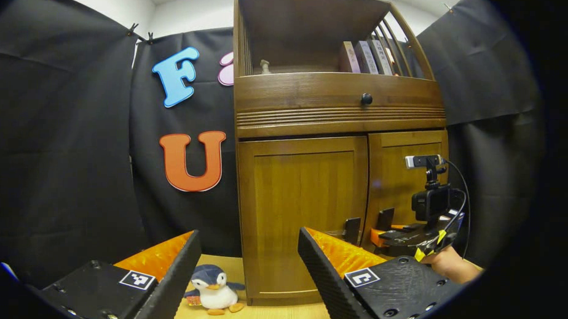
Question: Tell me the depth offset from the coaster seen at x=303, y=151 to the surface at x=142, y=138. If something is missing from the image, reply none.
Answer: none

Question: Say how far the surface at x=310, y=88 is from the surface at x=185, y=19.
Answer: 138.8cm

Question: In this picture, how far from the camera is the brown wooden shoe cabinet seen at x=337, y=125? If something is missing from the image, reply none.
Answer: 37.4cm

